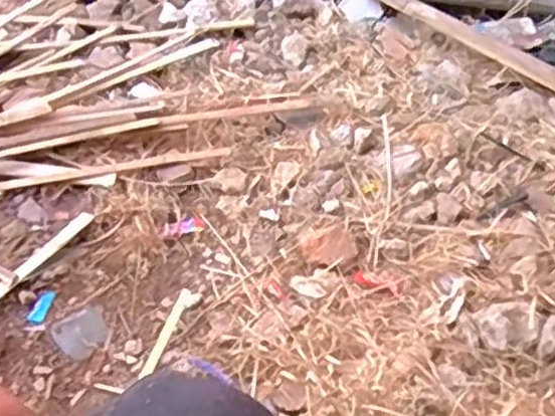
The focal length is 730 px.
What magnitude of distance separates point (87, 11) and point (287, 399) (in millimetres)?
792

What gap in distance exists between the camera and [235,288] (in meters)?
0.994

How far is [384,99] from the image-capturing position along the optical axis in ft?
4.039

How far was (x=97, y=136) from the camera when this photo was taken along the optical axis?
110.4cm

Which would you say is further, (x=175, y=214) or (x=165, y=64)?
(x=165, y=64)

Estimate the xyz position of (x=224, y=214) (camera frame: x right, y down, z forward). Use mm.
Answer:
(-78, 10, 1083)

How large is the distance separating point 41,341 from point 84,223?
18.5cm

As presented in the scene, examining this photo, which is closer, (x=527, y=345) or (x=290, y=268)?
(x=527, y=345)

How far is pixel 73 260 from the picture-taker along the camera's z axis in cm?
101.7

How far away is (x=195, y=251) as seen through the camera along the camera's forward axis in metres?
1.049

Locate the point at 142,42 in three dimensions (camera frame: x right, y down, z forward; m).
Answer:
(-0.236, -0.288, 1.272)

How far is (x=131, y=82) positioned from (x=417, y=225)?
521mm

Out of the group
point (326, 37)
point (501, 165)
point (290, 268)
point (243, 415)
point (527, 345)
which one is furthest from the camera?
point (326, 37)

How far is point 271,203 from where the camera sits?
1090 mm

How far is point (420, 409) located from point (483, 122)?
0.561 meters

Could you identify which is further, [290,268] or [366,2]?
[366,2]

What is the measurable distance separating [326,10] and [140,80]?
0.386 m

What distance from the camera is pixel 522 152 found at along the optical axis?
1.159m

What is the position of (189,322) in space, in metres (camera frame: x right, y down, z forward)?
(-0.116, 0.151, 0.963)

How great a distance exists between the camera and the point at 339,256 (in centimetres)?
100.2

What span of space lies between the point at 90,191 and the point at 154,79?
0.255 metres

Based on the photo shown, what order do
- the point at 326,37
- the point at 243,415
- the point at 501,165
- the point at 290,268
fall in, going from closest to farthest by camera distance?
the point at 243,415
the point at 290,268
the point at 501,165
the point at 326,37

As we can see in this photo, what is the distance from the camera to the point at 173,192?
3.570 ft
